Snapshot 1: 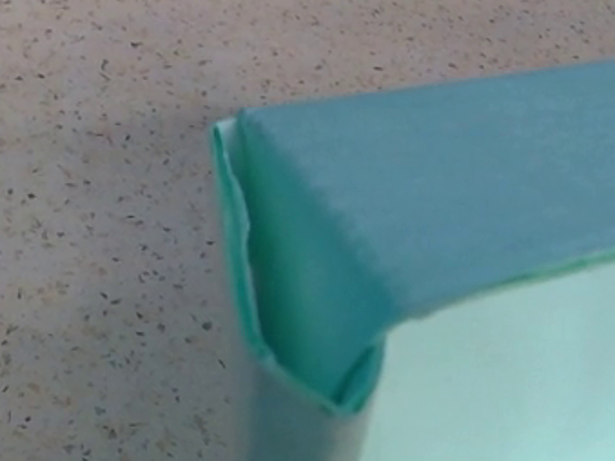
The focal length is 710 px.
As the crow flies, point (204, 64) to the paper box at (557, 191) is 26.7 centimeters.
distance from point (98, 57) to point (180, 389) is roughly 15.1 centimeters
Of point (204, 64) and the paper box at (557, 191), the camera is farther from point (204, 64).
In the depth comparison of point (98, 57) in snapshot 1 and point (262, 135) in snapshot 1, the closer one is point (262, 135) in snapshot 1.
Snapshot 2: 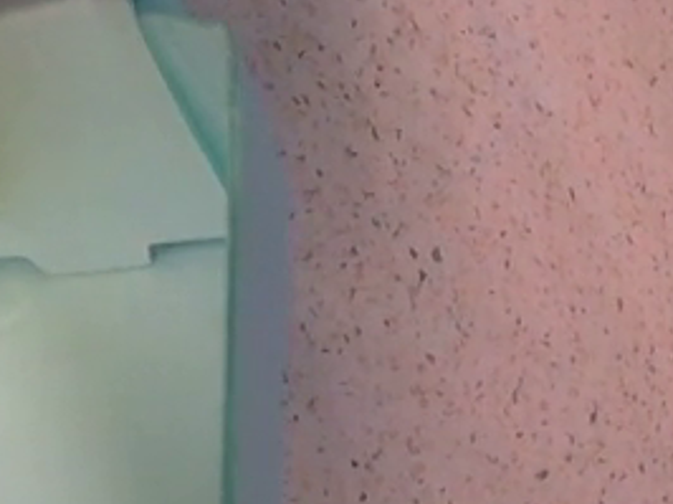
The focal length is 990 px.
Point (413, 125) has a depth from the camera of 28.7 centimeters.
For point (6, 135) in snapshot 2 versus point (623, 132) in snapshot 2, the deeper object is point (623, 132) in snapshot 2.
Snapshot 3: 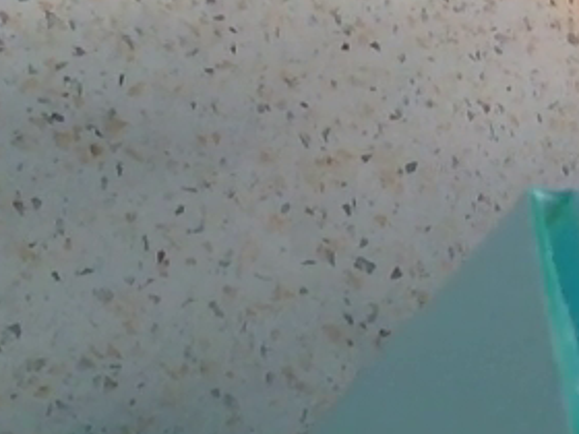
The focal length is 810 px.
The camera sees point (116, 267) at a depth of 14.9 centimeters.
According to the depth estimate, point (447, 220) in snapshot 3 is 18.7 centimeters from the camera.
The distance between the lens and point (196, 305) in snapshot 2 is 13.5 centimeters.
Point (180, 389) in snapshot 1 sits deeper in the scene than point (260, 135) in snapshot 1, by 15.4 centimeters.
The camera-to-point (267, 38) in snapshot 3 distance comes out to 18.1 centimeters.
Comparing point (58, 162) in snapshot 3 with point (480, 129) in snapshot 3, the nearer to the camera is point (58, 162) in snapshot 3.
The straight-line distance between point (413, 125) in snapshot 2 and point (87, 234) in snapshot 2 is 16.5 centimeters.
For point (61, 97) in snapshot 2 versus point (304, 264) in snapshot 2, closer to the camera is point (61, 97) in snapshot 2.
